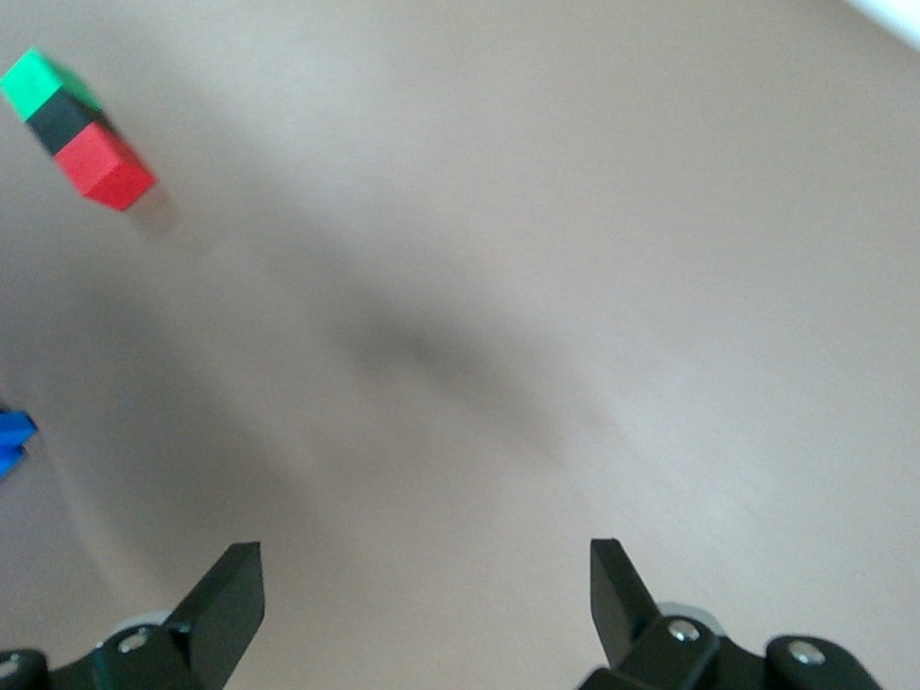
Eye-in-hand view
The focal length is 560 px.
Input: Is the red cube at (x=97, y=161) right of the gripper or left of it?
Output: Left
Input: Is the green cube at (x=33, y=79) right of the gripper or left of it?
Output: Left
Input: How much should the hand move up or down, in its own frame, to line up with the red cube at (x=97, y=161) in meters?
Output: Up: 0.156m
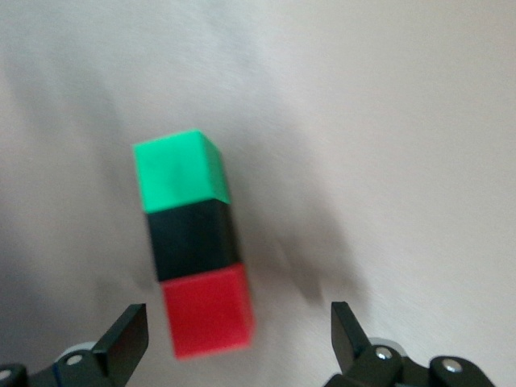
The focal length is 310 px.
Input: Is the green cube at (x=180, y=171) right of the gripper or left of it?
Output: Left
Input: How much should the hand move up or down, in its own frame, to line up with the green cube at (x=180, y=171) in meters?
Output: Up: 0.072m
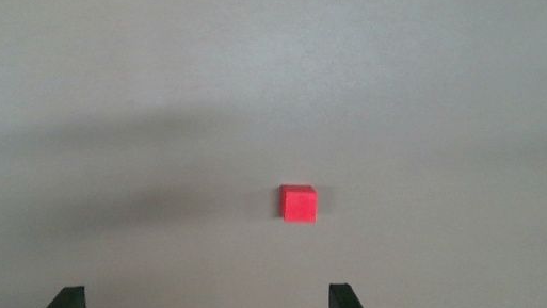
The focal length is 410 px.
Input: Is the red cube at (x=300, y=198) right of the gripper or left of it?
Output: Right
